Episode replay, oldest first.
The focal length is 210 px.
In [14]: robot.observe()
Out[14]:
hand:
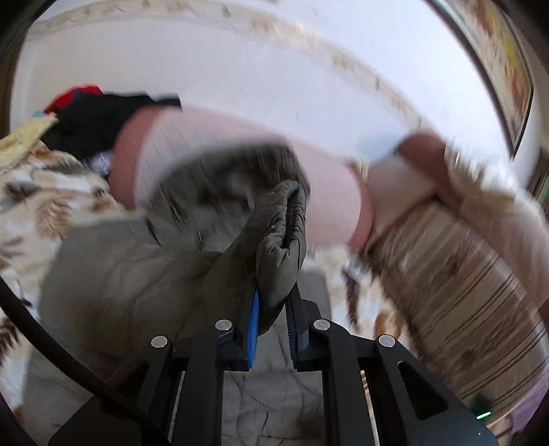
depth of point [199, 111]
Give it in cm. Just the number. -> 53.7
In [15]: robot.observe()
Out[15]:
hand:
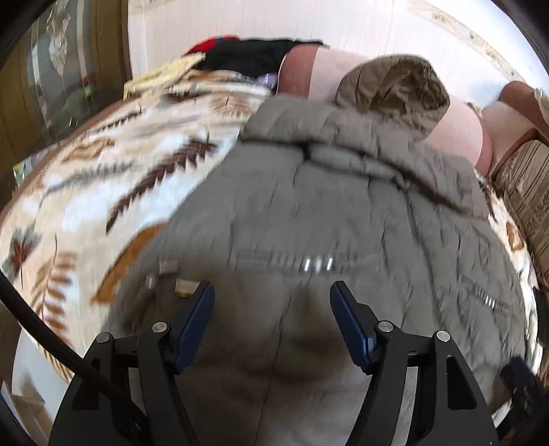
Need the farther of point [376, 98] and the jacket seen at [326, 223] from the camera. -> point [376, 98]
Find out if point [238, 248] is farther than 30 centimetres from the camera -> no
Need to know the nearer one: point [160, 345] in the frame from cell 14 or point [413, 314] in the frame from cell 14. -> point [160, 345] in the frame from cell 14
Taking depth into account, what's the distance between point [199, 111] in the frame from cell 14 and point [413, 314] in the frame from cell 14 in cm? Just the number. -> 88.4
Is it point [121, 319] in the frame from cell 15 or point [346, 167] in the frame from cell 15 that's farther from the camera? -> point [346, 167] in the frame from cell 15
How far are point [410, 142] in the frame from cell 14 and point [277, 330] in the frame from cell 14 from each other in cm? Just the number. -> 87.9
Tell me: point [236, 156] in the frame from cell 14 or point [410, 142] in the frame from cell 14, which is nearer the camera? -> point [236, 156] in the frame from cell 14
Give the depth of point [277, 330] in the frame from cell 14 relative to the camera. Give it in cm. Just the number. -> 32.6
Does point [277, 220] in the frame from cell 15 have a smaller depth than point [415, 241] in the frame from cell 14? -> yes
